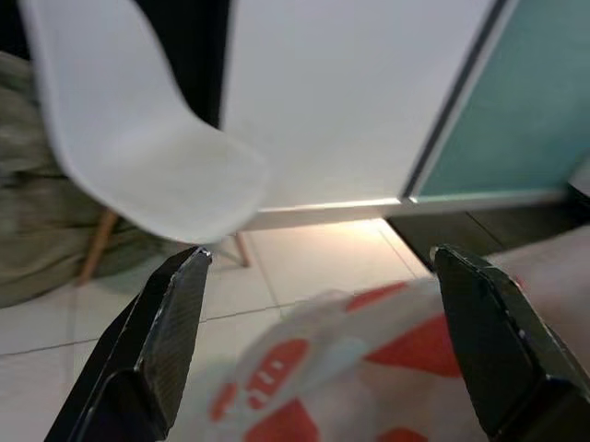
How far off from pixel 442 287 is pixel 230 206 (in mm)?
744

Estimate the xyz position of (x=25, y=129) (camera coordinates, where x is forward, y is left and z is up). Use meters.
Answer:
(0.750, 0.549, 0.182)

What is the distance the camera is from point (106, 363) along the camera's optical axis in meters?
0.07

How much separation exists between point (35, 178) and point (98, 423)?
0.91m

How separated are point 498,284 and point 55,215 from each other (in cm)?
93.6

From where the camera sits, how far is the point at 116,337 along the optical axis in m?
0.07

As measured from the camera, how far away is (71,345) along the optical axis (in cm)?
85.1

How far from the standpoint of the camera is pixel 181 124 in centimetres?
92.8

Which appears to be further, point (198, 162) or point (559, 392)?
point (198, 162)

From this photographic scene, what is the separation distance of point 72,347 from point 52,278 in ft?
0.54

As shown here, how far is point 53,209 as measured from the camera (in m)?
0.81

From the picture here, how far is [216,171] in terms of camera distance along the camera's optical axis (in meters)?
0.88

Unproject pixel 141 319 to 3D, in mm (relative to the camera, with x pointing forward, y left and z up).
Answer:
(74, 31, -19)

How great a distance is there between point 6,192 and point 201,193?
0.40 meters

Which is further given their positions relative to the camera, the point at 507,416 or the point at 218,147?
the point at 218,147

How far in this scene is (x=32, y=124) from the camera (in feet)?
2.48

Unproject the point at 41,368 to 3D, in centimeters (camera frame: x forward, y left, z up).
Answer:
(80.6, 55.4, -32.2)

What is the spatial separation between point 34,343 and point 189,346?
0.97m

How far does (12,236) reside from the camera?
78.5 centimetres

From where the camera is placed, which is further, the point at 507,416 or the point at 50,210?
the point at 50,210

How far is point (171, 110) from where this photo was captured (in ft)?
3.01
